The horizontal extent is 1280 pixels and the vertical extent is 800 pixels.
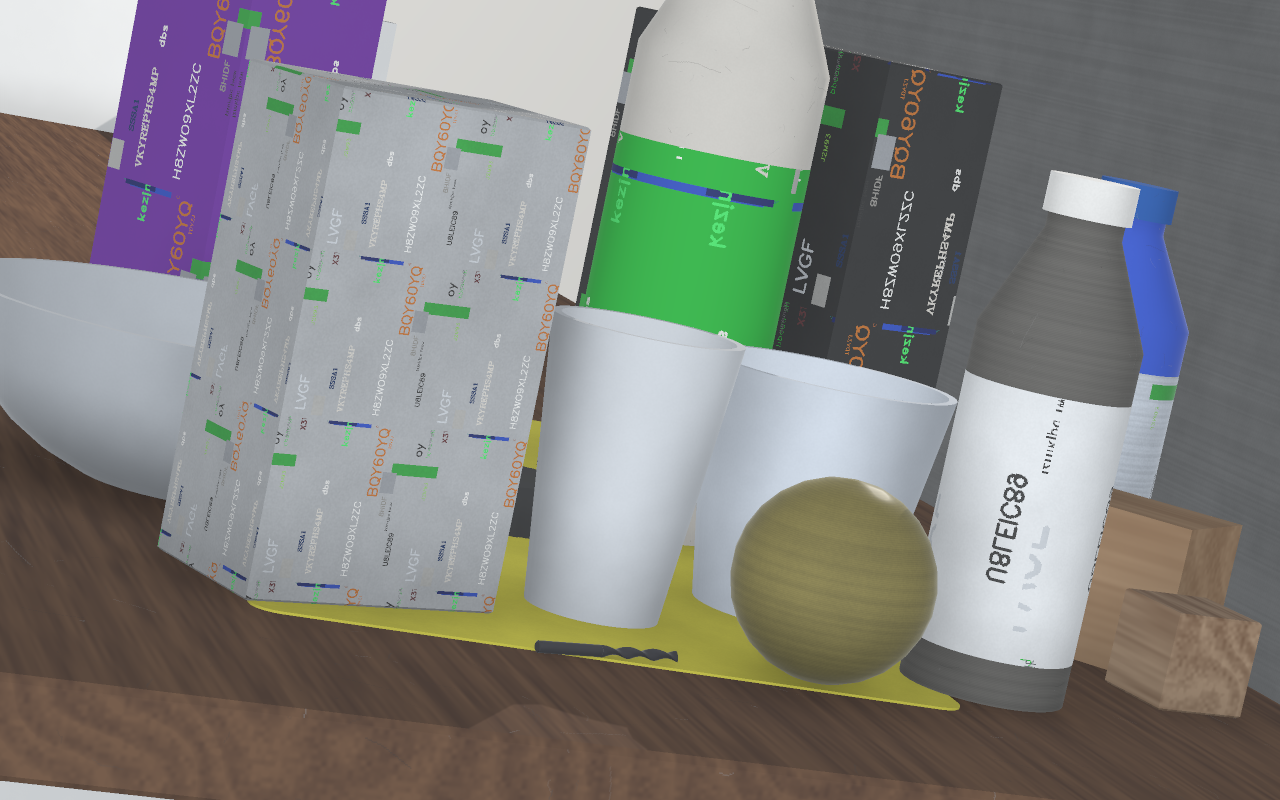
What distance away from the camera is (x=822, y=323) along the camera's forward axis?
4.071 ft

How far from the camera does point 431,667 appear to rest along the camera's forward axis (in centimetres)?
91.7

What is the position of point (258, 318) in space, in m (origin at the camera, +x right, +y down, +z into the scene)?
(-0.117, -0.025, 0.957)

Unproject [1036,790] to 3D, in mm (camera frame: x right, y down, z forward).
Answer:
(117, 116, 921)

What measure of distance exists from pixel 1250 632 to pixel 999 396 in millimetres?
145

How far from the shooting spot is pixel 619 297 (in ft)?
3.908

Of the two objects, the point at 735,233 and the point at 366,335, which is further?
the point at 735,233

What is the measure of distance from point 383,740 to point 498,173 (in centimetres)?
20.4

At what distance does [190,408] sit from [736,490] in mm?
199

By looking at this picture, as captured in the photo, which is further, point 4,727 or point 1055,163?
point 1055,163

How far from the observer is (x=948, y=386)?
217.2 centimetres

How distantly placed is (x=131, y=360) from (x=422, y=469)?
11.5cm

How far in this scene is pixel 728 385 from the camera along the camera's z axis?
102.1 cm

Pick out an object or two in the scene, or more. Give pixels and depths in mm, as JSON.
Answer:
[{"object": "box", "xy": [370, 342], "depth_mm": 953}, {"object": "ball", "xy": [833, 580], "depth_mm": 967}]

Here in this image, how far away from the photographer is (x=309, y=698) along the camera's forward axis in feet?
2.792

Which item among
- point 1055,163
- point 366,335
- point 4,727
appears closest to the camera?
point 4,727

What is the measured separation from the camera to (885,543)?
3.192ft

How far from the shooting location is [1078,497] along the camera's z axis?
101.6 cm
